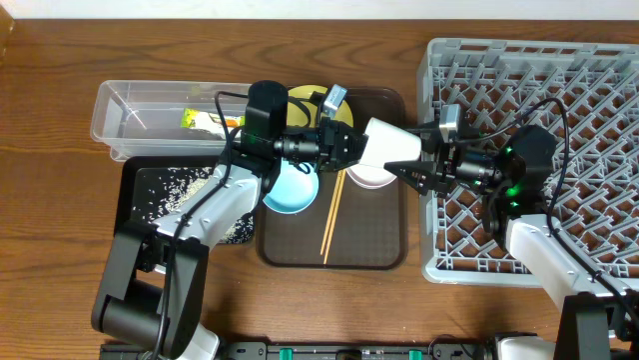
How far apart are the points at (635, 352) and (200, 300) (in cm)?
45.7
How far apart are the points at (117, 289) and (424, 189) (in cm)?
44.0
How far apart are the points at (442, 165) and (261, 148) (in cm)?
26.5
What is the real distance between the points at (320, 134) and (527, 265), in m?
0.33
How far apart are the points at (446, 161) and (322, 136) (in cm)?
18.3
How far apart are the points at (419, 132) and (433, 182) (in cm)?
8.9
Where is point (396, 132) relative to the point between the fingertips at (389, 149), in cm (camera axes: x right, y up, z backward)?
1.2, 2.7, -0.8
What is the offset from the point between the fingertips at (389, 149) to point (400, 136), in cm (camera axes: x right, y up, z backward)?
2.0, 2.2, -1.3
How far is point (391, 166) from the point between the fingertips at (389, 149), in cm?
3.4
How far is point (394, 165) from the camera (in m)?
0.69
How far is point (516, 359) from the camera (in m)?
0.62
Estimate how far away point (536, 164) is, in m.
0.59
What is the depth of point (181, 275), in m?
0.45
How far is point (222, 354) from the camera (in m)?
0.70
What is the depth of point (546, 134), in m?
0.60
